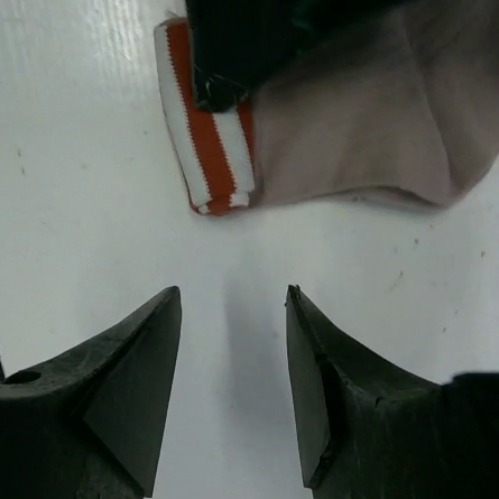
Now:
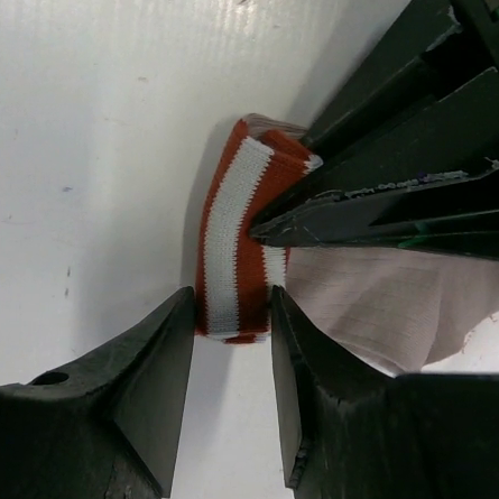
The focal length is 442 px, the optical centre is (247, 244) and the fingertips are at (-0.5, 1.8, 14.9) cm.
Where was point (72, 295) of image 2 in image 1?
[29, 173]
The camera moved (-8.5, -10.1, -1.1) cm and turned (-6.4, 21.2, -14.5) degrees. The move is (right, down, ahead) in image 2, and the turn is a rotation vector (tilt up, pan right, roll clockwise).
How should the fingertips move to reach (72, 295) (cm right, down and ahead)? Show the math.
Same point in image 1: (29, 173)
Lens distortion: small
Without the rotation = (29, 173) rotated by (6.4, -21.2, 14.5) degrees = (-202, -8)
Shift in y = -8 - 295 = -303 px
Pixels from centre = -8 - 244 = -252 px
Depth = (focal length · move down - pixels from centre · move ahead) / shift = (442 · (-10.1) - (-252) · (-1.1)) / (-303) = (-4464.2 - 277.2) / (-303) = -4741.4 / (-303) = 15.6 cm
Right of the camera = (x - centre x) · depth / focal length = (72 - 247) · 15.6 / 442 = -6.2 cm
Down from the camera = (y - centre y) · depth / focal length = (295 - 244) · 15.6 / 442 = 1.8 cm
Offset = (right, down, depth) - fingertips = (-6.2, 1.8, 15.6) - (-0.5, 1.8, 14.9) = (-5.7, 0.0, 0.7) cm
Between the fingers? no
